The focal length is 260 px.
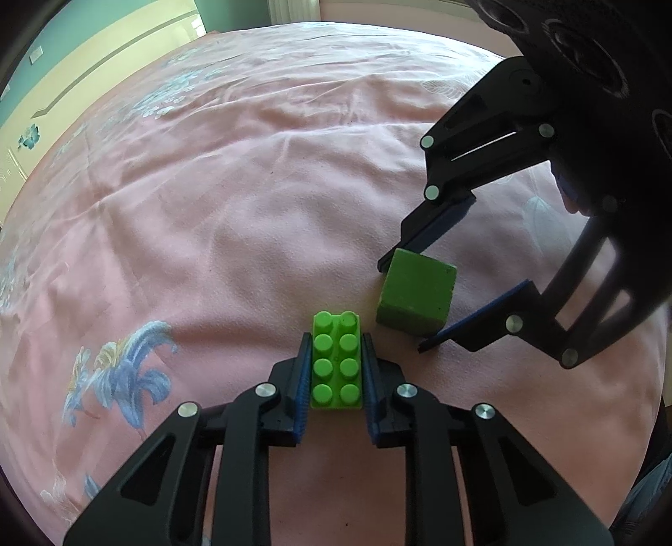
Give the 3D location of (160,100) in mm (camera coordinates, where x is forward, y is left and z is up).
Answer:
(316, 349, 349)

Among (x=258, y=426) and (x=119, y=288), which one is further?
(x=119, y=288)

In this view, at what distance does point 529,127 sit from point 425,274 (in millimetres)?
80

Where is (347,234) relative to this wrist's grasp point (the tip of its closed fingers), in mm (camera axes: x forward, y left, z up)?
(12, -5, 60)

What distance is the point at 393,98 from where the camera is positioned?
0.216 m

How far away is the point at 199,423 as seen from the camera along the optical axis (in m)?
0.060

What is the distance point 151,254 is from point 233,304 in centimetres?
8.1

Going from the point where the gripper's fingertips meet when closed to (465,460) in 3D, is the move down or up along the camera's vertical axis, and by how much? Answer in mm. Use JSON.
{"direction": "down", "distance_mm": 21}

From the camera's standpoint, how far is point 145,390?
9.5 cm

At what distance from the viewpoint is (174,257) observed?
13.8 centimetres

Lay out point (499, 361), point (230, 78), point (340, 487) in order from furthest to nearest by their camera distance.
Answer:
1. point (230, 78)
2. point (499, 361)
3. point (340, 487)

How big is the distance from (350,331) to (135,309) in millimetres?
132

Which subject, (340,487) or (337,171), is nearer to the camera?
(340,487)

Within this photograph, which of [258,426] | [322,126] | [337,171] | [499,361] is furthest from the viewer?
[322,126]

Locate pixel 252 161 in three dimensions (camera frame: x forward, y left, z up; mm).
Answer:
(177, 67, 91)

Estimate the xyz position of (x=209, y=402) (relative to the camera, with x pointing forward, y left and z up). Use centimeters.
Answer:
(10.1, 6.1, -5.8)

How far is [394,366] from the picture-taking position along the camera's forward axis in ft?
0.318

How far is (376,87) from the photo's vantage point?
227 mm

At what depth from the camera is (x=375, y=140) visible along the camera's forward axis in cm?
18.1

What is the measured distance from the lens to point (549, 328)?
7.0cm

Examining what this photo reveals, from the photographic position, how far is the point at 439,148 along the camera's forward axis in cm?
10.5

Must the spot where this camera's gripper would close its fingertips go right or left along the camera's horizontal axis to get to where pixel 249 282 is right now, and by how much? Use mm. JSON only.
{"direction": "left", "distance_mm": 47}

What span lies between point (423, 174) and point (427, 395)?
14.2 centimetres

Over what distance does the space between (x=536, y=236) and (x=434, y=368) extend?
0.379 feet

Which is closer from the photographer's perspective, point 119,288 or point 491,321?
point 491,321

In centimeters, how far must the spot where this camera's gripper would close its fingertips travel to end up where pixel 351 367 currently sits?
3.3

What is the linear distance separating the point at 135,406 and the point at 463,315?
0.181 m
